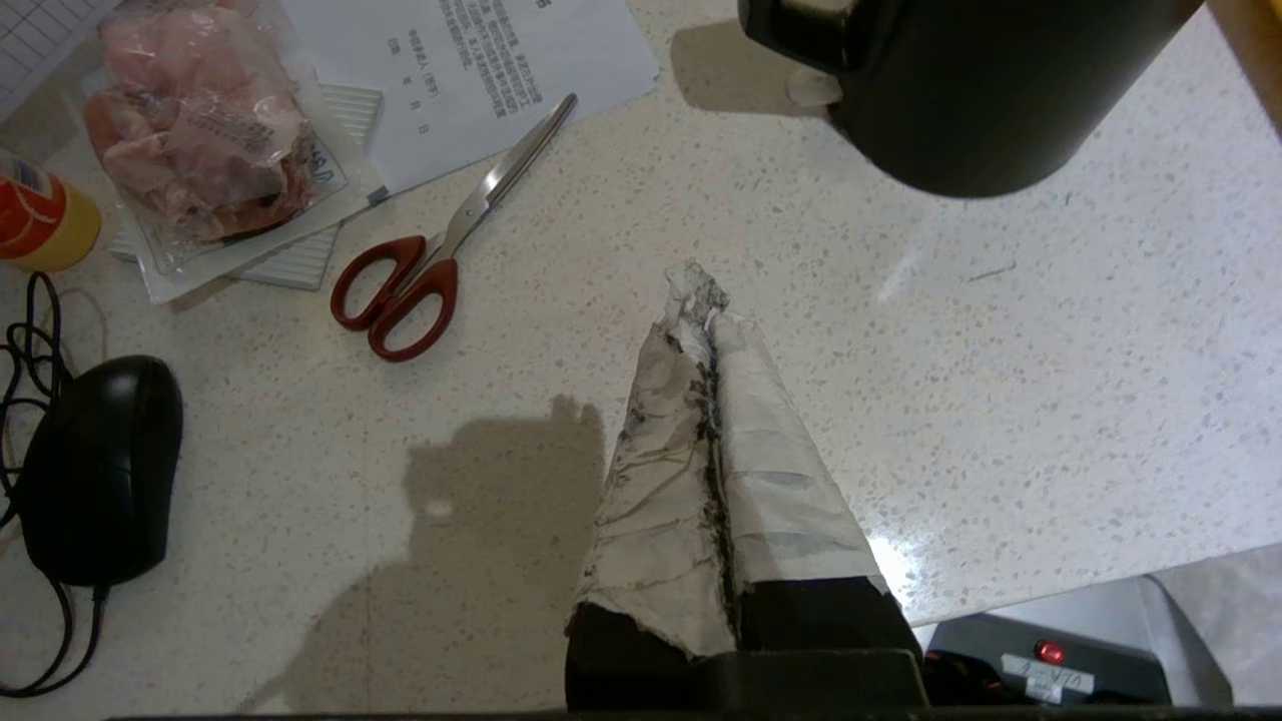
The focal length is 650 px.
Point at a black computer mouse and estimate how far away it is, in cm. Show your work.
Position in the image: (95, 471)
Opposite edges: (80, 585), (111, 361)
Span in the image = sqrt((111 - 80)**2 + (585 - 361)**2) = 226 px
Actual span ~ 11.5 cm
Distance from the camera = focal length * actual span / span in the image = 650 * 11.5 / 226 = 33.1 cm
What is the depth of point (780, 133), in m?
0.36
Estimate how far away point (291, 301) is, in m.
0.37
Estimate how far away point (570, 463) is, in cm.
33.1
